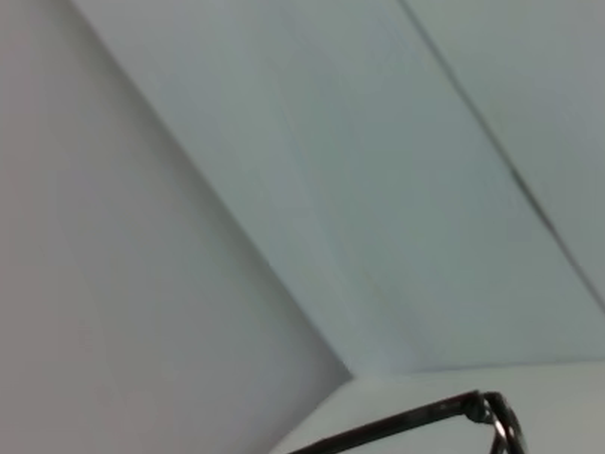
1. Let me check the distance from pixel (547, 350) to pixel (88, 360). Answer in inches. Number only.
14.8
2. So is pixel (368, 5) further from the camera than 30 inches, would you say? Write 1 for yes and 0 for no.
0
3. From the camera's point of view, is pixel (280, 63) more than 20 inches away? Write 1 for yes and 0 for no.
1
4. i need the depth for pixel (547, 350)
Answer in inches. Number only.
26.3
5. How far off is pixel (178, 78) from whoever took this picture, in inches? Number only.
31.3
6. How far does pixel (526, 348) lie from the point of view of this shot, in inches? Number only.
27.0
